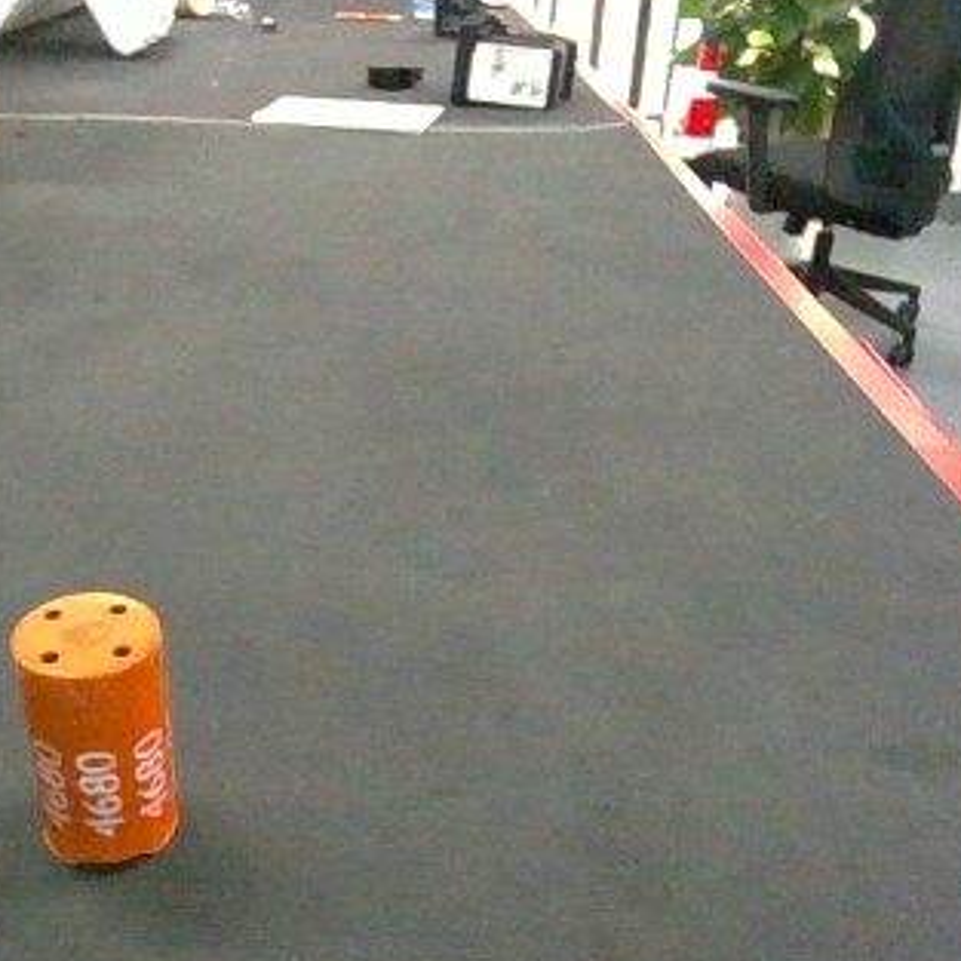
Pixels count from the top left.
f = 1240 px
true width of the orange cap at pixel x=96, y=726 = 4 centimeters
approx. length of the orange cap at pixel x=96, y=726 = 9 centimeters
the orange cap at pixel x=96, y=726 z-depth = 37 centimeters
